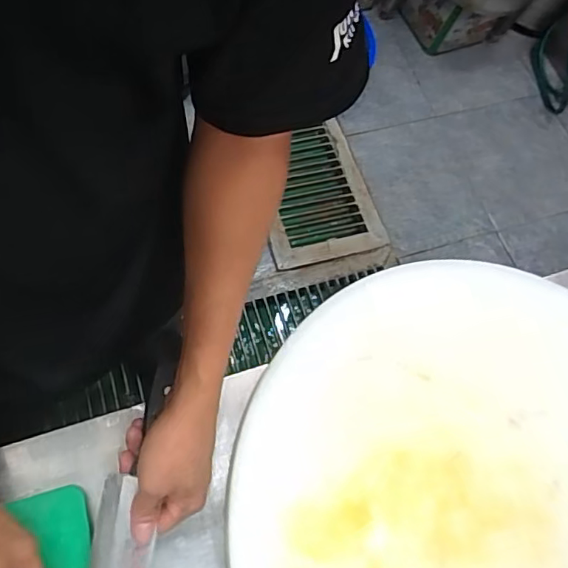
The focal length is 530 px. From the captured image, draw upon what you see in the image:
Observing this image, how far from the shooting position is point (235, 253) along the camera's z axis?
1.271 feet

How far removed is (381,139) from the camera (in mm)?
1558

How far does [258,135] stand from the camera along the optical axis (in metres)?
0.366

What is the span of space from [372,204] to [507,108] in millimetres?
522

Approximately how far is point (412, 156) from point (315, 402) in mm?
1196

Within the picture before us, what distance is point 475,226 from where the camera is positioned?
147.5cm

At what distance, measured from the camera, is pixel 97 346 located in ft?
1.448

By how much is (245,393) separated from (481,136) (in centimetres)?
128.5

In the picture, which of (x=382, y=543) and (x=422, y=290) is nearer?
(x=382, y=543)

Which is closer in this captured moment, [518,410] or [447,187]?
[518,410]

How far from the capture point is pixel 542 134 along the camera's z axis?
5.093ft

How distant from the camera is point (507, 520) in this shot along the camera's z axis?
0.471 m

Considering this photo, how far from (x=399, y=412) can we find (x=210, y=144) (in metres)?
0.276

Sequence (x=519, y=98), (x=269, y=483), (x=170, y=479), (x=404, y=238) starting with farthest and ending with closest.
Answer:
(x=519, y=98), (x=404, y=238), (x=269, y=483), (x=170, y=479)

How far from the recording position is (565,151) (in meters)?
1.560

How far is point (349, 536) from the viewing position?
44.3cm

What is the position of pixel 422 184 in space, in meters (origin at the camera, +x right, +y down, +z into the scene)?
(0.377, -0.282, 1.494)

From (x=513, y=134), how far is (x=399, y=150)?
0.322 meters

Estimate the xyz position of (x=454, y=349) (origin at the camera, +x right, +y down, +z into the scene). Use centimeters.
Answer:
(15.0, 5.5, 51.0)

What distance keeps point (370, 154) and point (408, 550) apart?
1268 millimetres

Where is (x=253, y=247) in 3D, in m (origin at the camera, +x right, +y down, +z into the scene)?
(-0.023, -0.028, 0.392)

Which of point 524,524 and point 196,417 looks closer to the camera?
point 196,417

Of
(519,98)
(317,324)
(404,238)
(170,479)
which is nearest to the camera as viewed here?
(170,479)
